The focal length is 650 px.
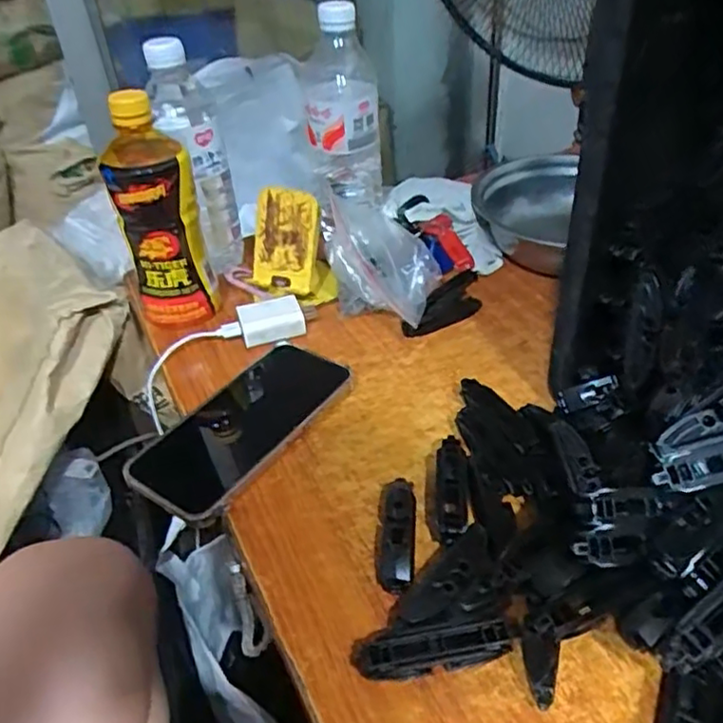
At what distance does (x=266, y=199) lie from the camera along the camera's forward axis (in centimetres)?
57.3

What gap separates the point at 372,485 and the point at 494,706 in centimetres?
15.4

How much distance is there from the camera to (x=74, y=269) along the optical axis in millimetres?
704

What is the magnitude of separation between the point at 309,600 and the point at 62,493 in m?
0.533

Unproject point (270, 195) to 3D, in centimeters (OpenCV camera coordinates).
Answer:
(-8.0, -14.7, 57.0)

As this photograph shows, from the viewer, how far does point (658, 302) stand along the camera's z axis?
37.6 centimetres

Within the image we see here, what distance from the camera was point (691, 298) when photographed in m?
0.369

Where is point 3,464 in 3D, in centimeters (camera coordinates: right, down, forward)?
(-34.7, 9.9, 63.8)

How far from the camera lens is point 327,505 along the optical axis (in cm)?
41.9

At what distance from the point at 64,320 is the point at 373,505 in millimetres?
405

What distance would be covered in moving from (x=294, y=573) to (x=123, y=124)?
1.161 ft

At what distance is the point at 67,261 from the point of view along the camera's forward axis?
721mm

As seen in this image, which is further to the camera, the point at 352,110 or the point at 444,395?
the point at 352,110

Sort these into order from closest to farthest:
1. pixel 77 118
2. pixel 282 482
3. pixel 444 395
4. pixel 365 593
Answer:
1. pixel 365 593
2. pixel 282 482
3. pixel 444 395
4. pixel 77 118

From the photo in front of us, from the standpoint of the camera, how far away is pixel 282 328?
549mm

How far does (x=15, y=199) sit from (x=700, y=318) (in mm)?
1260

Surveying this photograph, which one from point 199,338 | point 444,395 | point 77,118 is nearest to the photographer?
point 444,395

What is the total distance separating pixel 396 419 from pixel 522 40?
117.4cm

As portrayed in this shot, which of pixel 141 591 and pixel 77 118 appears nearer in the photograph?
pixel 141 591

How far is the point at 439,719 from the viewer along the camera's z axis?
0.316 metres

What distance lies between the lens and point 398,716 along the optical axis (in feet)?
1.042

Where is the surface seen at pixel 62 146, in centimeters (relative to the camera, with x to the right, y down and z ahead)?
(-56.8, -40.8, 123.9)

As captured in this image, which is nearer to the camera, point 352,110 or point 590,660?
point 590,660
